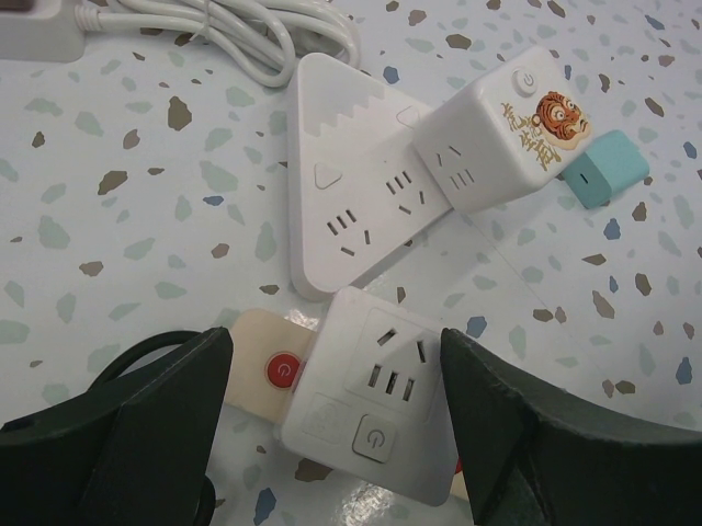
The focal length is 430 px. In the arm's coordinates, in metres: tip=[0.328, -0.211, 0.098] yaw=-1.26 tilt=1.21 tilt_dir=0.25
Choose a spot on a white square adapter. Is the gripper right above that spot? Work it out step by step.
White square adapter: pixel (366, 411)
Spot straight below the gripper: (334, 337)
Offset right in the picture ≈ 0.011 m
Offset up in the picture ≈ -0.025 m
Picture right, in the arm's axes = (cos(yaw), sin(yaw)) = (cos(-1.26), sin(-1.26)) = (0.306, -0.952)
Picture up, in the arm's axes = (-sin(yaw), cos(yaw)) = (0.952, 0.306)
Move = offset right × picture right + offset up × picture up = 0.011 × (0.306, -0.952) + (-0.025) × (0.952, 0.306) = (-0.020, -0.018) m
New position = tip + move = (0.328, -0.211) + (-0.020, -0.018) = (0.308, -0.229) m
Length of the move = √((-0.020)² + (-0.018)²) = 0.027 m
Lined up (within 0.02 m)? 0.027 ≥ 0.02, so no
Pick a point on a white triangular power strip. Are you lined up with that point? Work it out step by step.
White triangular power strip: pixel (364, 192)
Spot straight below the gripper: (334, 337)
Offset right in the picture ≈ 0.021 m
Offset up in the picture ≈ 0.089 m
Picture right, in the arm's axes = (cos(yaw), sin(yaw)) = (cos(-1.26), sin(-1.26)) = (0.306, -0.952)
Picture up, in the arm's axes = (-sin(yaw), cos(yaw)) = (0.952, 0.306)
Move = offset right × picture right + offset up × picture up = 0.021 × (0.306, -0.952) + 0.089 × (0.952, 0.306) = (0.091, 0.007) m
New position = tip + move = (0.328, -0.211) + (0.091, 0.007) = (0.419, -0.204) m
Length of the move = √(0.091² + 0.007²) = 0.091 m
Lined up (within 0.02 m)? 0.091 ≥ 0.02, so no
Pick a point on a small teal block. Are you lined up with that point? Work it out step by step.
Small teal block: pixel (612, 164)
Spot straight below the gripper: (334, 337)
Offset right in the picture ≈ 0.193 m
Offset up in the picture ≈ 0.134 m
Picture right, in the arm's axes = (cos(yaw), sin(yaw)) = (cos(-1.26), sin(-1.26)) = (0.306, -0.952)
Picture up, in the arm's axes = (-sin(yaw), cos(yaw)) = (0.952, 0.306)
Move = offset right × picture right + offset up × picture up = 0.193 × (0.306, -0.952) + 0.134 × (0.952, 0.306) = (0.187, -0.143) m
New position = tip + move = (0.328, -0.211) + (0.187, -0.143) = (0.515, -0.354) m
Length of the move = √(0.187² + (-0.143)²) = 0.235 m
Lined up (within 0.02 m)? 0.235 ≥ 0.02, so no
